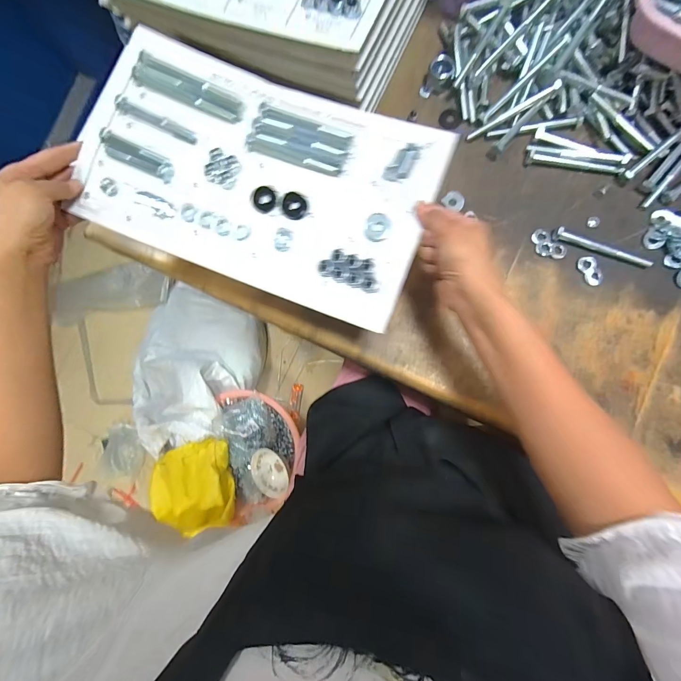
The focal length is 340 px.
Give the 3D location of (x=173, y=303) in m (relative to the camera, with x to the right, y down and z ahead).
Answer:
(-0.578, -0.130, 1.161)

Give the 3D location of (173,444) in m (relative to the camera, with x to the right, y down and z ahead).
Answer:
(-0.535, 0.333, 1.075)

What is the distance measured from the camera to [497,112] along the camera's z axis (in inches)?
17.47

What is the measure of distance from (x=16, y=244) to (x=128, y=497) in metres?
1.148

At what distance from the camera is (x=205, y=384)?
1021 millimetres

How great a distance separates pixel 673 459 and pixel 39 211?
2.397 feet

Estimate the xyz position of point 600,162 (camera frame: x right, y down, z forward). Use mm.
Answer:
(326, -223, 422)

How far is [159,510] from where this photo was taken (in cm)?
103.7

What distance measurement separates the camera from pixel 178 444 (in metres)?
1.069

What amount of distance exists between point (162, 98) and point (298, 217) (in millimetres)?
203

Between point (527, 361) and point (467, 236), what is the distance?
0.416 feet

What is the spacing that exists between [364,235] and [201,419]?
88.7 centimetres

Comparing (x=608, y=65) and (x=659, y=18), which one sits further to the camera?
(x=608, y=65)

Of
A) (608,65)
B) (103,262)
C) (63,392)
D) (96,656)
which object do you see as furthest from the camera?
(103,262)

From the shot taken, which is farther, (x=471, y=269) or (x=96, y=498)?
(x=96, y=498)

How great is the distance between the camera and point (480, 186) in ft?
1.471

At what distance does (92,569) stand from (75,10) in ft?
5.873

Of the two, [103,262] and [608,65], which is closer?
[608,65]

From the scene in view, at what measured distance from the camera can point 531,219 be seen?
0.434 metres

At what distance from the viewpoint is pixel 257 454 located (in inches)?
41.03

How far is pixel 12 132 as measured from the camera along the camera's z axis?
1251mm

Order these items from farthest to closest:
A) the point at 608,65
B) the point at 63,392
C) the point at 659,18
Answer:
1. the point at 63,392
2. the point at 608,65
3. the point at 659,18

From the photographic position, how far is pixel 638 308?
0.413m
